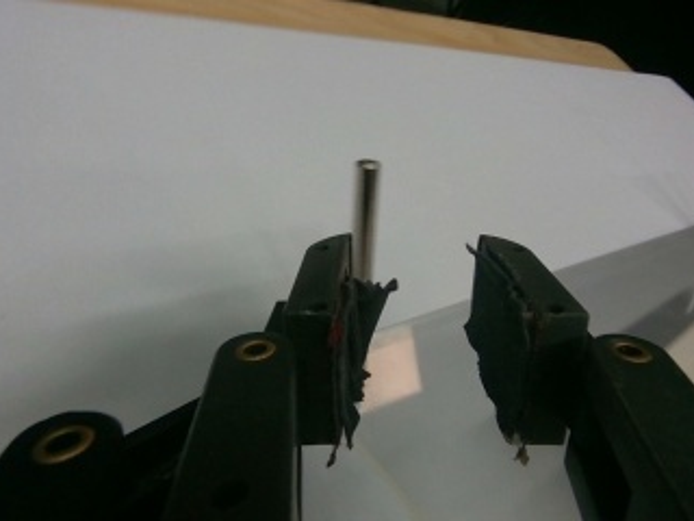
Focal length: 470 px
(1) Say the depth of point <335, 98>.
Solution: 245 millimetres
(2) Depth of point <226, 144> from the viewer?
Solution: 196 millimetres
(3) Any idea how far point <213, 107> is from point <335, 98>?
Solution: 66 millimetres
